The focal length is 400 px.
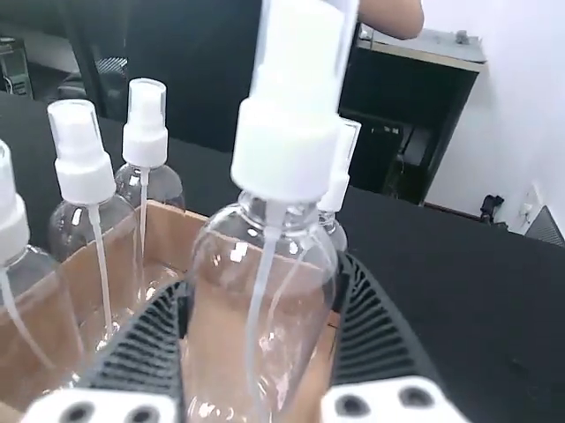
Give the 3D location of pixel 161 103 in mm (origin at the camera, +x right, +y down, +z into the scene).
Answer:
(-57, -51, 196)

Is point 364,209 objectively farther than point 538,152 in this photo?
No

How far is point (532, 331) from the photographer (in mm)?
277

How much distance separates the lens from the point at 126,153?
207 mm

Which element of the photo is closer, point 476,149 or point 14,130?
point 14,130

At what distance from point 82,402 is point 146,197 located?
0.158 metres

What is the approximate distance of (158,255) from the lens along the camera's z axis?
0.879 ft

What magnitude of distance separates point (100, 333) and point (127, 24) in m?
0.564

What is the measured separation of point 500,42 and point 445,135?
0.322 m

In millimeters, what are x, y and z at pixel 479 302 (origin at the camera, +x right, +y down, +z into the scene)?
(147, 69, 293)

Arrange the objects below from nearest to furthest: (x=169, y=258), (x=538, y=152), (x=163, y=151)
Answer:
(x=163, y=151) → (x=169, y=258) → (x=538, y=152)

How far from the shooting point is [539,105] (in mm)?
1106

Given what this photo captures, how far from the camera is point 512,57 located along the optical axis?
121.8 cm

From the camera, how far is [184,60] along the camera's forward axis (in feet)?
2.151

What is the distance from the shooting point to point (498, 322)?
28.0 cm

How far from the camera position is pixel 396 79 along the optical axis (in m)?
1.370

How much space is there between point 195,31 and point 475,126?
1.081 m

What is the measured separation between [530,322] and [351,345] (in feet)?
0.835

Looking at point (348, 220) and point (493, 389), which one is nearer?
point (493, 389)

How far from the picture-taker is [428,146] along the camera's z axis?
1.478 m

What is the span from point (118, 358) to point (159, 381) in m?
0.011

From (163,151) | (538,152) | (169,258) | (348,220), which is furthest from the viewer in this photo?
(538,152)

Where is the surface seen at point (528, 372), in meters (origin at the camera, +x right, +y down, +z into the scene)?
(0.157, 0.103, 0.251)
